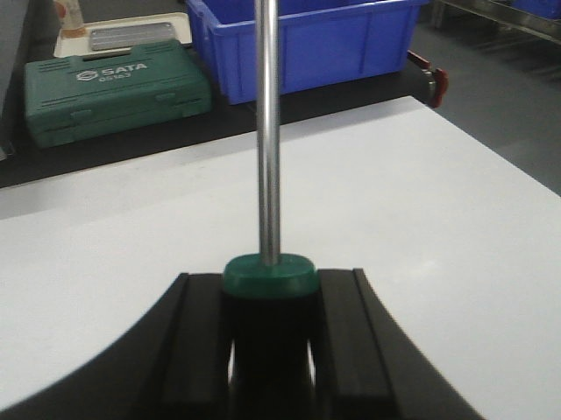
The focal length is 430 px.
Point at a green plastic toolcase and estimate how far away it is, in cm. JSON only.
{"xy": [79, 100], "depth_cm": 81.7}
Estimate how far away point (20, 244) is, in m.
0.686
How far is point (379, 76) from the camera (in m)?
1.039
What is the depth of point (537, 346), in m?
0.526
